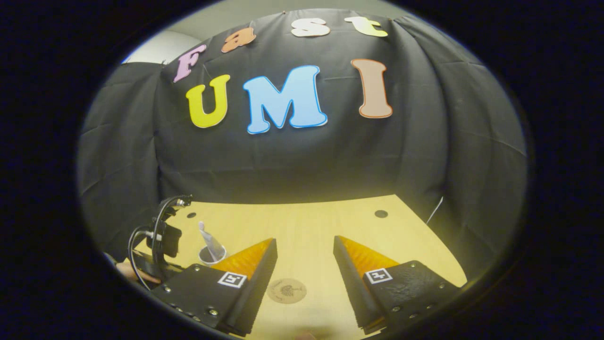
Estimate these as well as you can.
What is the true 3D distance from the spot at pixel (191, 164) to the spot at pixel (432, 197)?
a. 284 cm b. 132 cm
b
At what distance from the camera does the spot at pixel (396, 175) appear?
a. 58 cm b. 115 cm
a
For this photo, is the spot at pixel (432, 197) or the spot at pixel (191, 164) closer to the camera?
a. the spot at pixel (191, 164) b. the spot at pixel (432, 197)
b
What's the depth to the spot at pixel (369, 84)?
a. 46 cm b. 93 cm
a
What's the straight distance from the spot at pixel (305, 117) over to the spot at pixel (252, 97)?
a. 125 cm b. 27 cm c. 58 cm
b
Please report the distance between the lens and the spot at pixel (423, 132).
a. 22 cm b. 48 cm c. 32 cm
b
What's the camera depth reading for the spot at pixel (305, 117)?
a. 55 cm b. 25 cm c. 11 cm d. 5 cm
a
